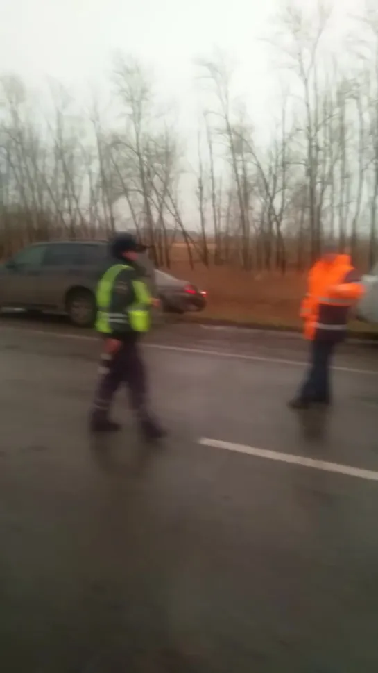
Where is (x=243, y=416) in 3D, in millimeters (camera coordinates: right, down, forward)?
(566, 834, 6863)

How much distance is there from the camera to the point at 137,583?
3.44 m

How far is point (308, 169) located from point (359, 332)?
14365 millimetres

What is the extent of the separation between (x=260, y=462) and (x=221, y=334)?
323 inches

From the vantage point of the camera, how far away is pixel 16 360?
32.0ft

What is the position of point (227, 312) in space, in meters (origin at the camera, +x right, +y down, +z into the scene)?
(1.10, -0.68, 18.89)

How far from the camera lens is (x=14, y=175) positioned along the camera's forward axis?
34.3 m

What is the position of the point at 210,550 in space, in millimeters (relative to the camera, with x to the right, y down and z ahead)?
(125, 1241, 3812)

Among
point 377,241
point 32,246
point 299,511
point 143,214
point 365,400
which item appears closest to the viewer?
point 299,511

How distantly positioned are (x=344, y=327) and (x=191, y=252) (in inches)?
1092

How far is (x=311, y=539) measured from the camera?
3.97 metres

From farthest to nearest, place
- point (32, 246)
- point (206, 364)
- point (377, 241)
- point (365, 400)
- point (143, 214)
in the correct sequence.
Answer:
point (143, 214) > point (377, 241) > point (32, 246) > point (206, 364) > point (365, 400)

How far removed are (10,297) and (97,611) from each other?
40.6 ft

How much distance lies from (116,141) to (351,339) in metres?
21.3

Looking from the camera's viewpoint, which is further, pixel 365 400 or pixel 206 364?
pixel 206 364

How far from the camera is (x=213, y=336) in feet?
43.1

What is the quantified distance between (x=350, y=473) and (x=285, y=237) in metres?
26.8

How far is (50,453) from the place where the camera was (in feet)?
18.2

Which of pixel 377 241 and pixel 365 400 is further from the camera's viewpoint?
pixel 377 241

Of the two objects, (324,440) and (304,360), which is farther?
(304,360)

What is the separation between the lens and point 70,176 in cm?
3369

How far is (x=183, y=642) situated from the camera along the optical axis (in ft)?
9.64

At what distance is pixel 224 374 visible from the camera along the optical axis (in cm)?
906
